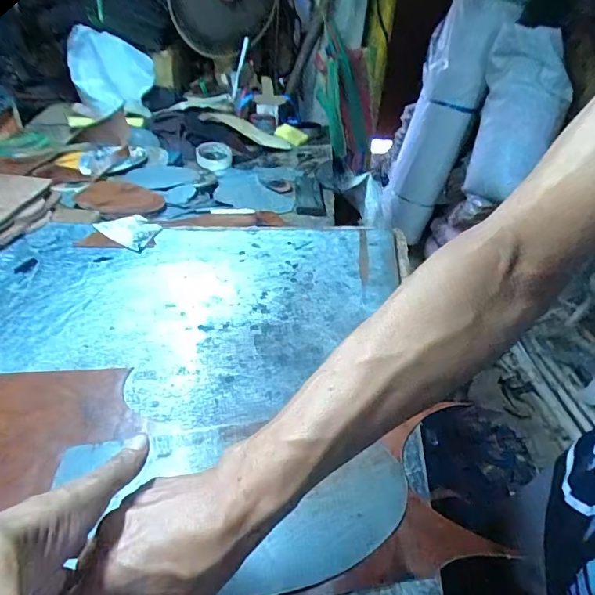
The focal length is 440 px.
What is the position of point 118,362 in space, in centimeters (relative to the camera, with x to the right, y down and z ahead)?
(-20.3, 7.4, 49.7)

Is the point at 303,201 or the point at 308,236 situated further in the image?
the point at 303,201

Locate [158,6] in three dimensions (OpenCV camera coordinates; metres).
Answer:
(-0.358, -0.749, 1.128)

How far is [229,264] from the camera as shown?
652mm

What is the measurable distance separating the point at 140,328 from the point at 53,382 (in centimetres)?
11.1

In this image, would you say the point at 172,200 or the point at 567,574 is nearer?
the point at 567,574

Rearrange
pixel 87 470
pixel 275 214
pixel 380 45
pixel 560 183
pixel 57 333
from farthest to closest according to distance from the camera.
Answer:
pixel 380 45
pixel 275 214
pixel 57 333
pixel 87 470
pixel 560 183

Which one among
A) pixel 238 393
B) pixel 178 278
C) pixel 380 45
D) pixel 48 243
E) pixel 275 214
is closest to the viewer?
pixel 238 393

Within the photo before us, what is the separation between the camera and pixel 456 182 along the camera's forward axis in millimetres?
2223

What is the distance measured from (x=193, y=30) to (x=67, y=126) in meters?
0.434

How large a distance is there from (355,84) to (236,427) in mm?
1274

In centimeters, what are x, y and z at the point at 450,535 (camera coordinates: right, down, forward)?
(12.2, 18.9, 34.9)

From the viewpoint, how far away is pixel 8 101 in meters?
1.116

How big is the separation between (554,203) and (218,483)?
0.847 ft

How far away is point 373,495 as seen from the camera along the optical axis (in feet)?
1.222

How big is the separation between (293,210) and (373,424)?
613mm

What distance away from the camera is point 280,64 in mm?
1873

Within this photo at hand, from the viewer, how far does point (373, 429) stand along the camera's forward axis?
0.917ft

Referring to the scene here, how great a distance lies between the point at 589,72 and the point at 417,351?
2.217m

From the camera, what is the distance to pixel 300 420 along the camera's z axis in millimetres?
273

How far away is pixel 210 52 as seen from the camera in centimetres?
132.1

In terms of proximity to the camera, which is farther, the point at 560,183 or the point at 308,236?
the point at 308,236

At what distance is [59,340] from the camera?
1.724 feet
